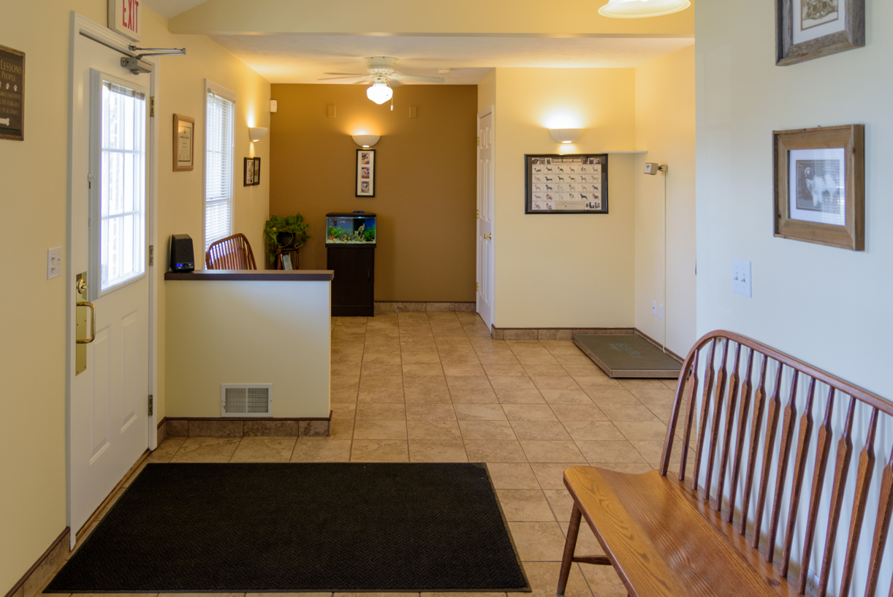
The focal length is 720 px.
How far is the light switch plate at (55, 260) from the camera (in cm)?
261.1
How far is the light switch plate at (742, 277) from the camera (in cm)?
248.6
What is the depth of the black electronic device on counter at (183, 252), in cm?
405.9
